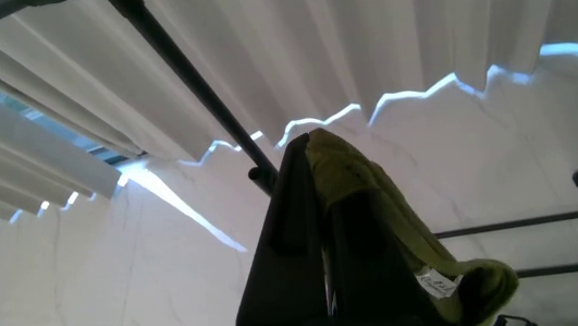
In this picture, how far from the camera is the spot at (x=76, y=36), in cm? 109.0
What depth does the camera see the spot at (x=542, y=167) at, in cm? 113.5
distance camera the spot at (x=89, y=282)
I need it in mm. 1589
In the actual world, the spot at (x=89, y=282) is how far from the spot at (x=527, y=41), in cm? 198.7
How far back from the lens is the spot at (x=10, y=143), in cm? 140.4
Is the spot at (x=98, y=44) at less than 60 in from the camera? Yes.
